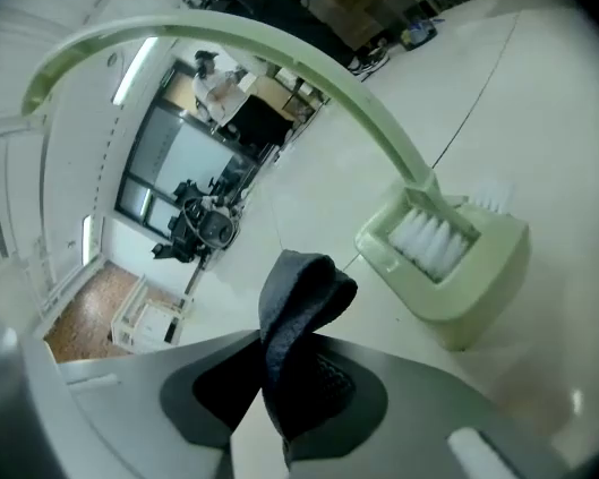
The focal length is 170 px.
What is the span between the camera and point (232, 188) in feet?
10.681

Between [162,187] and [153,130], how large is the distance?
1174 millimetres

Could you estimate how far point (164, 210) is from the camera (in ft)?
10.053

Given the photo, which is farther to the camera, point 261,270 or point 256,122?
point 256,122

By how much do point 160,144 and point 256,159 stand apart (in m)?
1.979

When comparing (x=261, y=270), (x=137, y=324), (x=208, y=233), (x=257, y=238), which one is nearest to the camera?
(x=261, y=270)

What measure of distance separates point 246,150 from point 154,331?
13.176 feet

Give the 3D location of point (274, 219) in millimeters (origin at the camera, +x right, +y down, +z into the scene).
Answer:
(-100, -83, 683)

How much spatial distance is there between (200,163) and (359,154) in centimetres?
345.6

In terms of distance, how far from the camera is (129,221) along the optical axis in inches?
110.75

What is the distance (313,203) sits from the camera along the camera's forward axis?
1.558 feet

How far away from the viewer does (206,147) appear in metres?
2.771

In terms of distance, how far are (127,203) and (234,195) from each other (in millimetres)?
2596

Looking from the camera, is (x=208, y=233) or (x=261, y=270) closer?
(x=261, y=270)

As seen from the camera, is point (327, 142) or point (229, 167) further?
point (229, 167)

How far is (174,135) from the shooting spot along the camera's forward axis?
250.2cm

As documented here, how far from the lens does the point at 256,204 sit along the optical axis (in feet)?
4.141

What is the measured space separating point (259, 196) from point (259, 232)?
0.628 metres

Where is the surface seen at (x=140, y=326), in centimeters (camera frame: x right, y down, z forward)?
(-304.2, 167.7, 226.5)

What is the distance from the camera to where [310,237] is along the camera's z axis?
394mm

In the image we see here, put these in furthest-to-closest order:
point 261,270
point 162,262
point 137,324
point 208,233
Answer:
1. point 162,262
2. point 137,324
3. point 208,233
4. point 261,270

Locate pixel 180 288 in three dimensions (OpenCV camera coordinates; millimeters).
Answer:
(-3034, 1236, 3675)

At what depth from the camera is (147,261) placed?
124.20 inches
